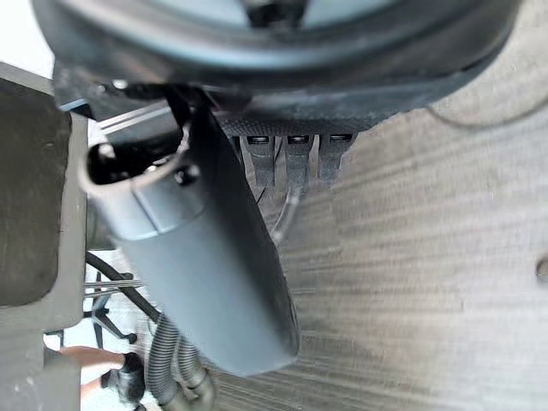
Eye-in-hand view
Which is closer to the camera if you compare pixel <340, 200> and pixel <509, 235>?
pixel <509, 235>
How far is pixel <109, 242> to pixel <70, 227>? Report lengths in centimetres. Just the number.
14.7
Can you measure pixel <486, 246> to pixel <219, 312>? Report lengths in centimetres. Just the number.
65.1
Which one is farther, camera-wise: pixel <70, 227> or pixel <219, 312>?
pixel <70, 227>
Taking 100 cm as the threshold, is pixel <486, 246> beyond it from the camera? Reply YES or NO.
NO
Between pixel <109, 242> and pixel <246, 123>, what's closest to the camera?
pixel <246, 123>
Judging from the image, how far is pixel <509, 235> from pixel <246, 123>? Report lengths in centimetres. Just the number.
64.5
